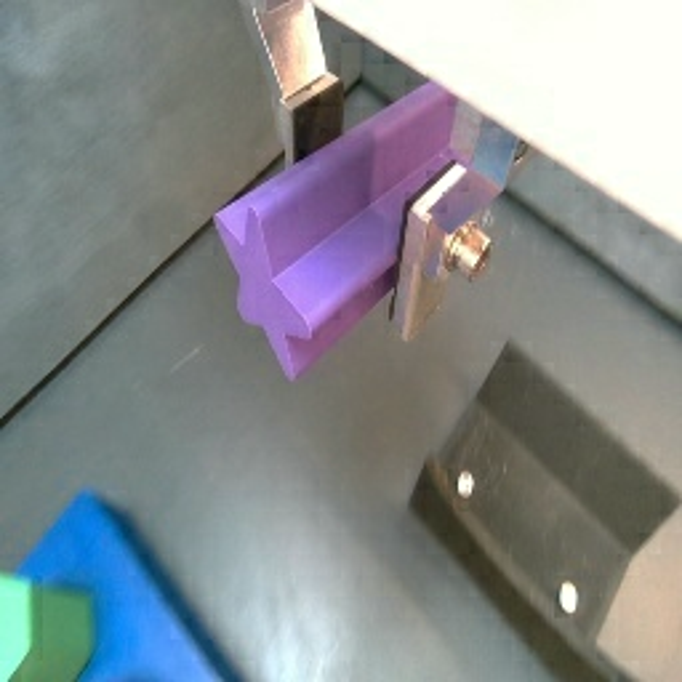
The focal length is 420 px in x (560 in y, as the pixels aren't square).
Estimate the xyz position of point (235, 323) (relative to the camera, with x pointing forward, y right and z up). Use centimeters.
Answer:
(34.3, -8.0, 1.3)

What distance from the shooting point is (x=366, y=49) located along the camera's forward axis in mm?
437

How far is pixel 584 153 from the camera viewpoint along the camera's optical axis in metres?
0.06

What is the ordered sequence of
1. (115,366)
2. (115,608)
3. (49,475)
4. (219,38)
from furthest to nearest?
(219,38) → (115,366) → (49,475) → (115,608)

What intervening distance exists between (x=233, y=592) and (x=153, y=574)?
52 mm

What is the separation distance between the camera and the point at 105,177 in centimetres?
32.9

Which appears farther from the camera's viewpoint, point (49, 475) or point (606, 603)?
point (49, 475)

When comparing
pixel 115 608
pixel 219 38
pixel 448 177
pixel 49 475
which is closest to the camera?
pixel 448 177

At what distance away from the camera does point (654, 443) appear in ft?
0.96

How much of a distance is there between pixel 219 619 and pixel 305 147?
0.741 feet

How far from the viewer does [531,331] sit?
0.33 metres

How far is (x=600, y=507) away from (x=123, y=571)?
0.29 metres

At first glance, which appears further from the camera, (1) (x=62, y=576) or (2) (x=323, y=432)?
(2) (x=323, y=432)

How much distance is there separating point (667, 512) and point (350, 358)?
0.702 feet

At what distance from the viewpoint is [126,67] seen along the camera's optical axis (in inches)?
12.86

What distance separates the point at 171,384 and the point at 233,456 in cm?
6.9

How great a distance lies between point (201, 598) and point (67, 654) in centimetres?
8.3

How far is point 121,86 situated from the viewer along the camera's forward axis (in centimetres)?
32.7

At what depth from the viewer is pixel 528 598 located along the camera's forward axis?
21.1cm

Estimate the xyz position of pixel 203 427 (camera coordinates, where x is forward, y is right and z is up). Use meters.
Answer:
(0.311, -0.096, -0.047)

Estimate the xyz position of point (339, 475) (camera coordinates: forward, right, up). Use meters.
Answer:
(0.294, 0.005, -0.069)

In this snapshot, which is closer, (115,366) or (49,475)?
(49,475)

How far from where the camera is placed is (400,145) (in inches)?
5.38
